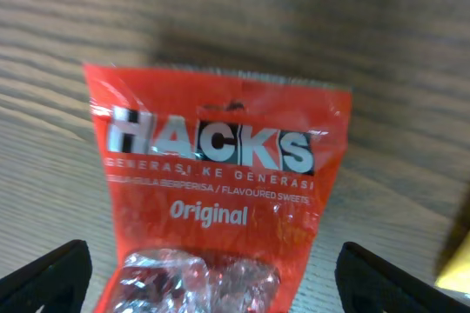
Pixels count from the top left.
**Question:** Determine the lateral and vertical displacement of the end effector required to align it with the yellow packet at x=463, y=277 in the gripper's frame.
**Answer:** 11.3 centimeters right, 3.0 centimeters down

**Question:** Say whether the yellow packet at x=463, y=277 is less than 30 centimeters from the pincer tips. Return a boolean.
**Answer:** true

